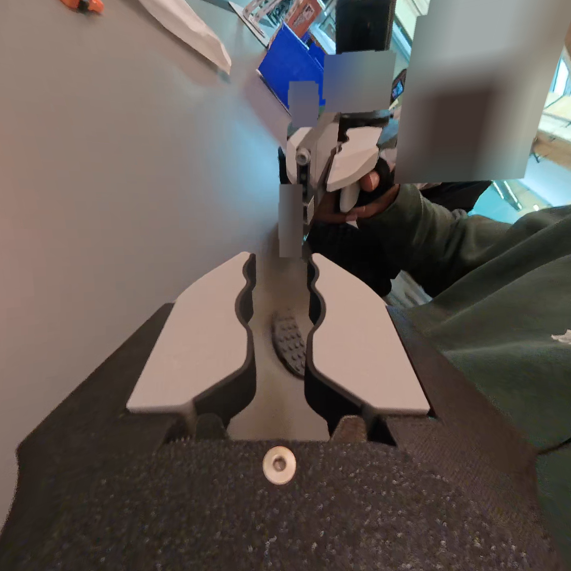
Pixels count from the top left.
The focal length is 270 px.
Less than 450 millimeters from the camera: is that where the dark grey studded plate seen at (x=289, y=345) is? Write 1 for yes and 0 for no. 1
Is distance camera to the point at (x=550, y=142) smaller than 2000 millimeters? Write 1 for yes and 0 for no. 0
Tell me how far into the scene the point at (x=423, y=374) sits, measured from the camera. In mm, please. About 72 millimeters.
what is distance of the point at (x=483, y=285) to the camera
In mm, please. About 317 millimeters.
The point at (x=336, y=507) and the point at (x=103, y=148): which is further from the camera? The point at (x=103, y=148).
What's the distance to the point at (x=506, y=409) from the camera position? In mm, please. About 196 millimeters.
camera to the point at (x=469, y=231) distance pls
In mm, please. About 389 millimeters.
